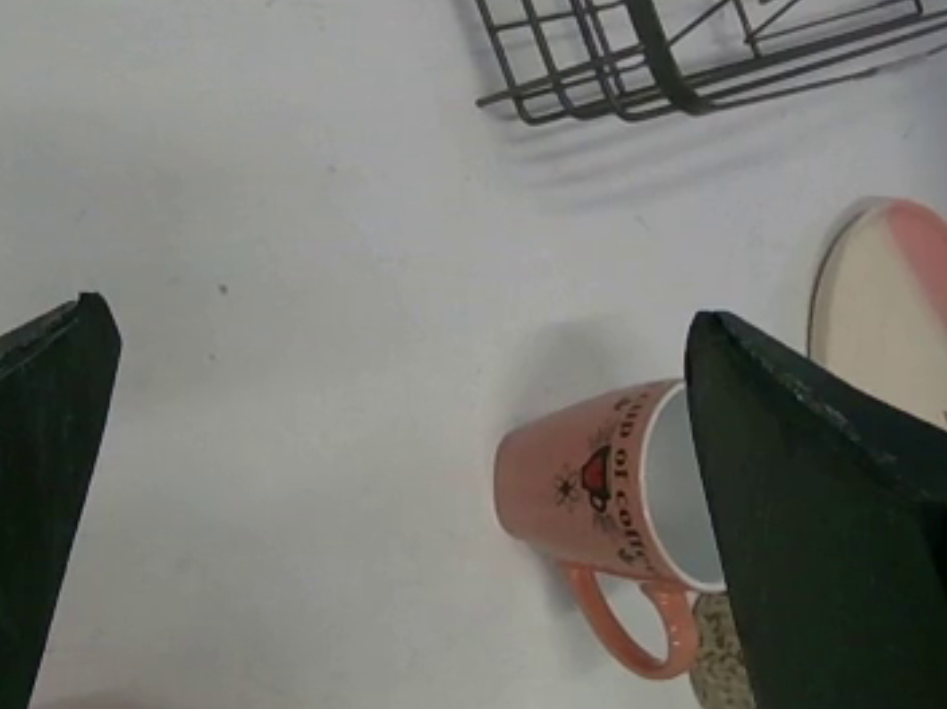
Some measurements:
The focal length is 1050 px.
Input: To bring the cup and the gripper together by moving only the gripper, which way should it go in the camera view: left or right? Return JSON.
Output: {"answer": "right"}
Input: Is the cup inside a full-height crop that spans from the image's right edge to the gripper? Return JSON.
Output: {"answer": "yes"}
